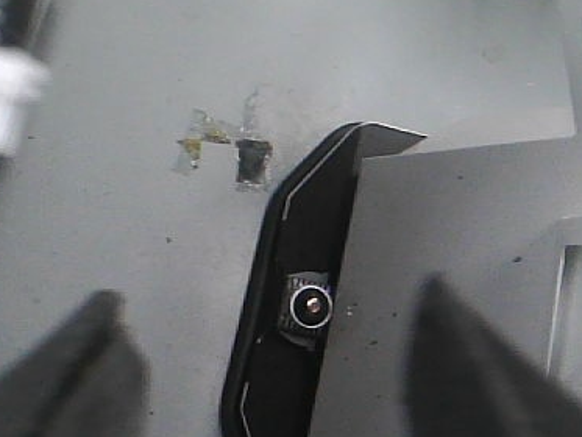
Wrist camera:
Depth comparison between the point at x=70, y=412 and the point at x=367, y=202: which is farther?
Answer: the point at x=367, y=202
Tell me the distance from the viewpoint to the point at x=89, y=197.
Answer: about 105.8 centimeters
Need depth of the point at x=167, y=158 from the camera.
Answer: about 108.6 centimeters
